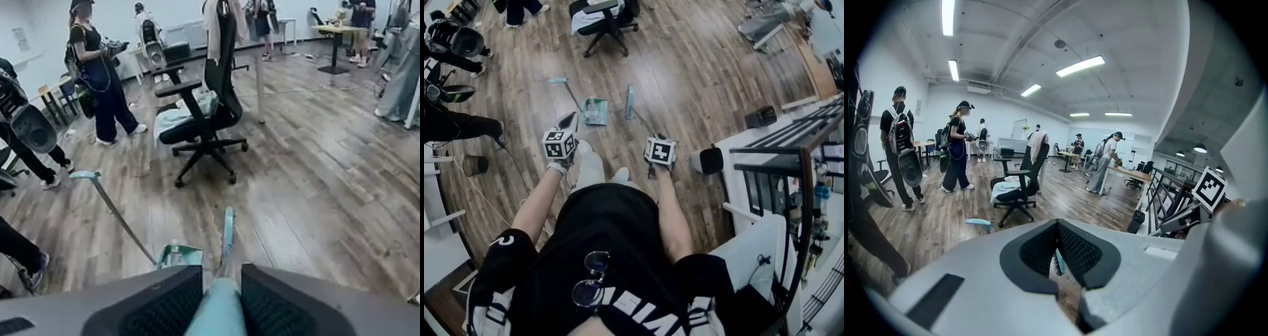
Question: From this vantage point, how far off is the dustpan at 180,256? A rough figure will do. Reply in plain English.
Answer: Looking through the camera, the dustpan at 180,256 is about 102 centimetres away.

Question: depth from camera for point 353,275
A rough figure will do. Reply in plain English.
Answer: The distance between the lens and point 353,275 is 74 centimetres.

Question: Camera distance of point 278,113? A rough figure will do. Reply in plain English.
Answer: Looking through the camera, point 278,113 is about 200 centimetres away.

